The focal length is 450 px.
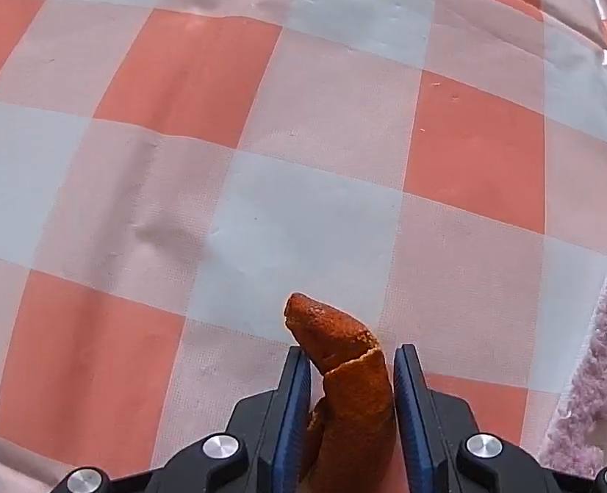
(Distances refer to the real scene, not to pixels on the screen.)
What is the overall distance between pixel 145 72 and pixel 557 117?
0.164 m

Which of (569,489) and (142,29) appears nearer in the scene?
(569,489)

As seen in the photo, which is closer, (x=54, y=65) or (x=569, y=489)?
(x=569, y=489)

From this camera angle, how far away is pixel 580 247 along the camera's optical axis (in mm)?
147

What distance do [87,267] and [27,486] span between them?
7.3 centimetres

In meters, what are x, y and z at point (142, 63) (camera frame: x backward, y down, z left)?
(-0.150, -0.067, 0.060)

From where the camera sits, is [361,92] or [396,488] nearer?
[396,488]

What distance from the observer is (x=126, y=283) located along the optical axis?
0.129m

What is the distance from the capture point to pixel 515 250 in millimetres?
144

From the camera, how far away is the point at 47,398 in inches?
4.56

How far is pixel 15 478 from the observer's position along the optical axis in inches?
4.21

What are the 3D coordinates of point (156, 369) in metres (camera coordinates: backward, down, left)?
(-0.123, 0.035, 0.043)

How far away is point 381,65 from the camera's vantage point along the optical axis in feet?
0.519

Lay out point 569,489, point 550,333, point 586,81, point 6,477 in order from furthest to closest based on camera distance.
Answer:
point 586,81 > point 550,333 > point 6,477 > point 569,489

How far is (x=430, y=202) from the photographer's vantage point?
5.72 inches

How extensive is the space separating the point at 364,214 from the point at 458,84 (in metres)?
0.069

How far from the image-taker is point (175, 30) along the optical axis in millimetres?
155

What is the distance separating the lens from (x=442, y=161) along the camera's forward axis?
0.150 m

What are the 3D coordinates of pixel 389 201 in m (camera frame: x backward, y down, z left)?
(-0.144, -0.015, -0.028)

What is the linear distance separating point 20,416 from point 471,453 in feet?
0.414

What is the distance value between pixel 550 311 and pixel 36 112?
7.80 inches

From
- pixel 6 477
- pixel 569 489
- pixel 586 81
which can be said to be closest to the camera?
pixel 569 489

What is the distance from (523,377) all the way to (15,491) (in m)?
0.169
